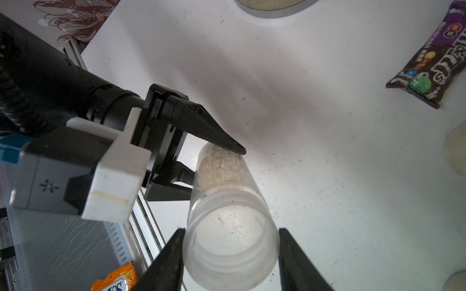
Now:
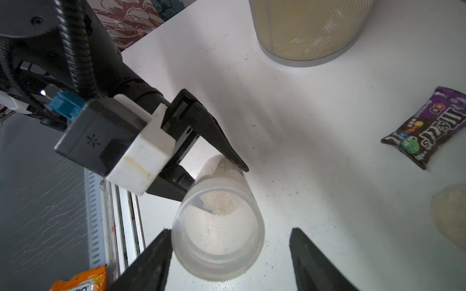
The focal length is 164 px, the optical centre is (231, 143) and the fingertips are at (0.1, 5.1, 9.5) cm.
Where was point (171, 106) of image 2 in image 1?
[145, 107]
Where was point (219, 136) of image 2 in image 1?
[204, 127]
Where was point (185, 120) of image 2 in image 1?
[162, 120]
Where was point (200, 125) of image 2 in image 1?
[181, 120]
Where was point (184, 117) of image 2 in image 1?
[161, 117]
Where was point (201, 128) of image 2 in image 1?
[183, 123]
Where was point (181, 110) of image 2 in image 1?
[157, 109]
